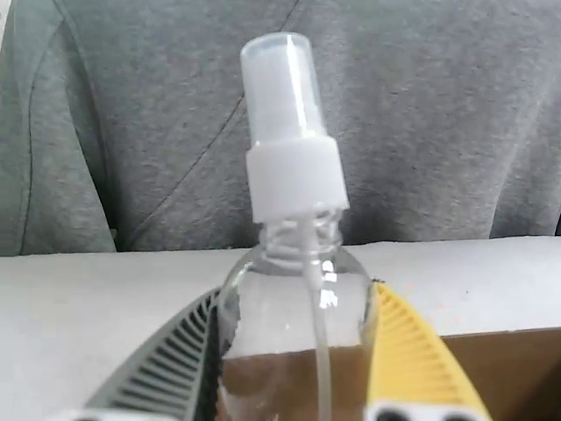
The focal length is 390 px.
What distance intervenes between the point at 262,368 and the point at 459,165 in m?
0.27

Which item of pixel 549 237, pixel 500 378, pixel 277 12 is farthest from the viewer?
pixel 549 237

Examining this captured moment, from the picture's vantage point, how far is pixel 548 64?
0.29m

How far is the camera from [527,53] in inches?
11.09

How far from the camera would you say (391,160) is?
12.38 inches

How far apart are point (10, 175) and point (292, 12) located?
239mm

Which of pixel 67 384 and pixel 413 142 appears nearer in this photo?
pixel 67 384

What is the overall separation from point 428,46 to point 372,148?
3.15 inches

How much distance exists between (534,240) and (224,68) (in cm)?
30.7

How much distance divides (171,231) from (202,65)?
138 mm

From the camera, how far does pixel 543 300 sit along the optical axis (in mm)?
286

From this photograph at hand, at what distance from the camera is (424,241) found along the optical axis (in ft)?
1.13

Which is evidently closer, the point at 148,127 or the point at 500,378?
the point at 500,378

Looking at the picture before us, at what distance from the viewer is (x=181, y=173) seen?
12.30 inches

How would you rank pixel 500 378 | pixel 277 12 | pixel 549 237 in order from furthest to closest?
pixel 549 237, pixel 277 12, pixel 500 378

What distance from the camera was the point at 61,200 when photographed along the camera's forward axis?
11.95 inches

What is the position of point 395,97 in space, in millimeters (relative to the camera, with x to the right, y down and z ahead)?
(84, -84, 292)

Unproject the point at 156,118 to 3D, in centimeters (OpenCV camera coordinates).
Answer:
(-9.3, -6.9, 29.4)

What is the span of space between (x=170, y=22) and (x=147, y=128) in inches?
2.99

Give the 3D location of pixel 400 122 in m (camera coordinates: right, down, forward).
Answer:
(0.089, -0.068, 0.300)

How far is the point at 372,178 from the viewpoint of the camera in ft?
1.06

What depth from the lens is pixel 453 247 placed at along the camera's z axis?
0.34m
